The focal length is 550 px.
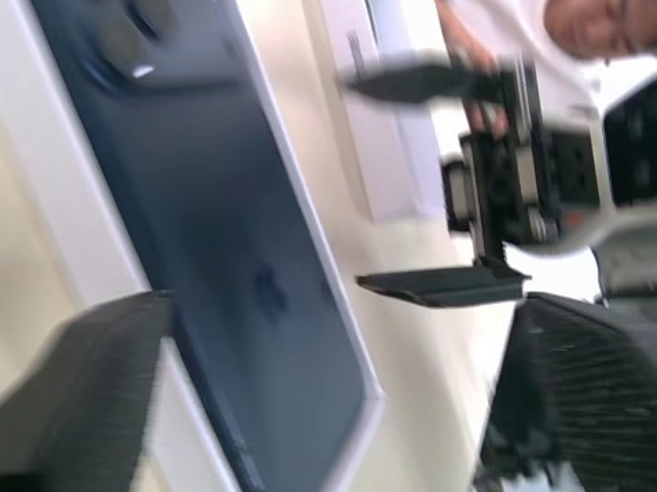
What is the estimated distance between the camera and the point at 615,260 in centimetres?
31.5

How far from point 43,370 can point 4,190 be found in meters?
0.072

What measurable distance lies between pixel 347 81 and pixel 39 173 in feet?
0.429

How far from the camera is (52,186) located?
119 mm

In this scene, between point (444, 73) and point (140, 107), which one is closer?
point (140, 107)

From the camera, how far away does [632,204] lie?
0.207 meters

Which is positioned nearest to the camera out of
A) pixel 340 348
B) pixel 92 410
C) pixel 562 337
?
pixel 92 410

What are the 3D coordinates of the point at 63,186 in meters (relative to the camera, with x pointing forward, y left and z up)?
(0.118, 0.059, 0.013)

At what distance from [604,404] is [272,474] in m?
0.090

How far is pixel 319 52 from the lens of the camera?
31.6 centimetres

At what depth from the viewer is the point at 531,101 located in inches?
8.89

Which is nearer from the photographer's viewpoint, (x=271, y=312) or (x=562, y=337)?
(x=562, y=337)

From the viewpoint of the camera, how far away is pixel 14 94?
0.117 meters

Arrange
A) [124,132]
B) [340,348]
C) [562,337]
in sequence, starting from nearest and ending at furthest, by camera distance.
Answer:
[562,337] → [124,132] → [340,348]

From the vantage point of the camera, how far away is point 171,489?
133 mm

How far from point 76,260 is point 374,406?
0.420ft

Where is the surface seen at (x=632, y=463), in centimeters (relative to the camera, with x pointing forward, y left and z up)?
(7.1, -3.9, -2.8)

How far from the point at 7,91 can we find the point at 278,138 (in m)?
0.096

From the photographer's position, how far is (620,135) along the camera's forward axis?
0.680ft

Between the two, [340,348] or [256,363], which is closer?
[256,363]

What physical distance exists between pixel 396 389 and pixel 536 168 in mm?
134

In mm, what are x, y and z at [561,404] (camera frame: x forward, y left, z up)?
(88, -37, -26)

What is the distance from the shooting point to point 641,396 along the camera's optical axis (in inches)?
2.77
